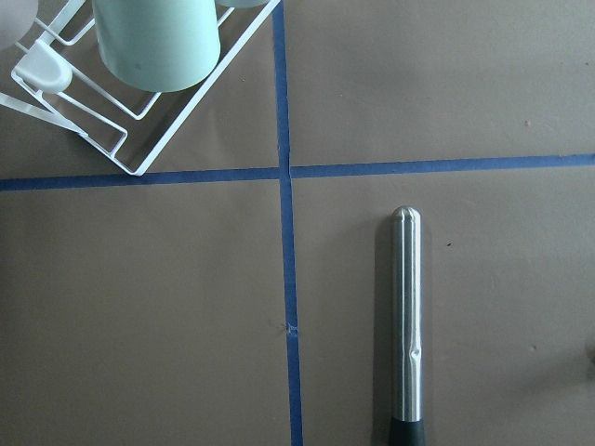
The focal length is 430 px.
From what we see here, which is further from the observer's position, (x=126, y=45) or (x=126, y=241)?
(x=126, y=241)

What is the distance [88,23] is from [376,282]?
1.040ft

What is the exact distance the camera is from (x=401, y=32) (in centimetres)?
35.9

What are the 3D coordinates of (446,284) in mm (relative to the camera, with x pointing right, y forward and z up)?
(126, 365, -50)

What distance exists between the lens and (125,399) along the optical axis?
0.362 meters

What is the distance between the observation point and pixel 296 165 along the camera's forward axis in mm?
360

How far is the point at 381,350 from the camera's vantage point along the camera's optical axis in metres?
0.366

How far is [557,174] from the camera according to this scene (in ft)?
1.194

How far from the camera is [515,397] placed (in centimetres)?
36.8

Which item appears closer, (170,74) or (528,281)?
(170,74)

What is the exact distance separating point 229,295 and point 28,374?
0.181 m

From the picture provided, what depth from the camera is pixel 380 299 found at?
1.196 feet

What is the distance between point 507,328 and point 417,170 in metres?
0.154

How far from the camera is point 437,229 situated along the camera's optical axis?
364 mm

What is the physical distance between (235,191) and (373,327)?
0.162 metres

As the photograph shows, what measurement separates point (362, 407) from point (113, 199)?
0.892ft

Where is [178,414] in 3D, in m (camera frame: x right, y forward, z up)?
(-0.101, 0.363, -0.159)

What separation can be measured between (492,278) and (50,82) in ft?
1.127

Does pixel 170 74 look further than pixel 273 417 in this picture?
No

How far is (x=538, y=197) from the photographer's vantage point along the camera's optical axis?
364 mm

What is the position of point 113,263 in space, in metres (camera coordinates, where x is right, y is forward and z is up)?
(-0.153, 0.360, -0.032)
